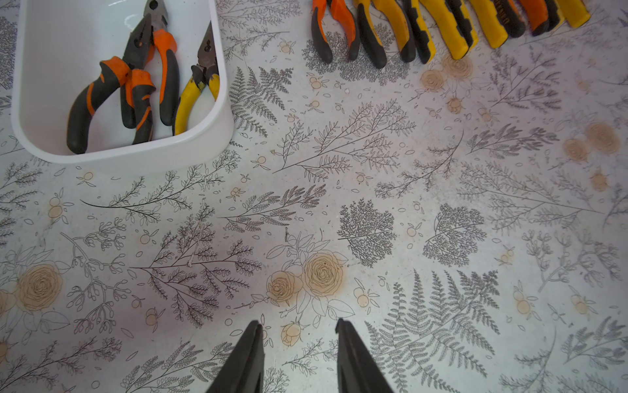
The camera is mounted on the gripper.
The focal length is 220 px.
Point [332, 81] is at a depth of 9.7 in.
Comparing point [174, 375] and point [450, 166], the more distant object is point [450, 166].
Measured from the camera, point [464, 145] is 9.3 in away.
The distance from the camera to point [467, 24] is 10.1 in.
As the crow flies, point [538, 330] to point [332, 81] is 11.9 in.
The camera is separated from point [63, 212] by 8.1 in.
